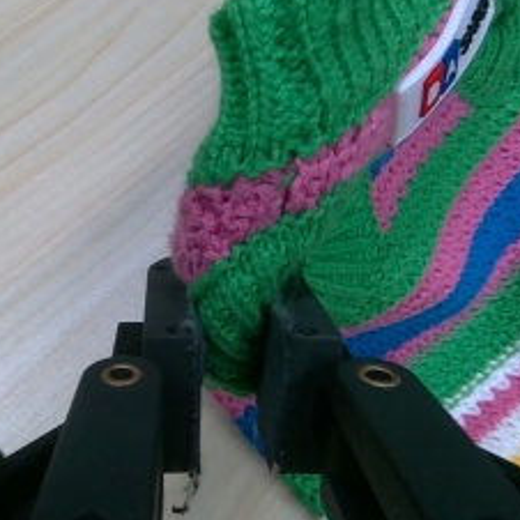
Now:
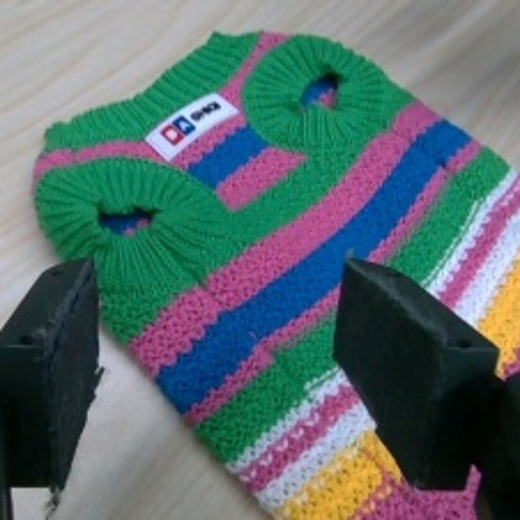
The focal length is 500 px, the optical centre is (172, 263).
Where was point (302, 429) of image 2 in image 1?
hidden
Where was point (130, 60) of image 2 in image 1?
[173, 34]
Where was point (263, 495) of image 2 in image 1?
out of view
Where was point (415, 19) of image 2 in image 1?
out of view
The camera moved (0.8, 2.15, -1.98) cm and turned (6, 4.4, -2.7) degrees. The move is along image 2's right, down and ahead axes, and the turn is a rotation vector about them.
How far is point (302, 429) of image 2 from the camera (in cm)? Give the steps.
In image 1: hidden, so can't triangulate
Depth by eye ≈ 14.1 cm
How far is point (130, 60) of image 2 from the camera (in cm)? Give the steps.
In image 1: (173, 34)
Lens distortion: small
With the camera's turn undone = (173, 34) rotated by (-6, -4.4, 2.7) degrees = (144, 94)
Parallax in y = 94 - 60 = 34 px
Pixels from centre = 94 - 263 = -169 px
Depth = (focal length × move down - pixels from centre × move ahead) / parallax = (500 × 2.15 - (-169) × (-1.98)) / 34 = (1075 - 334.62) / 34 = 740.38 / 34 = 21.8 cm
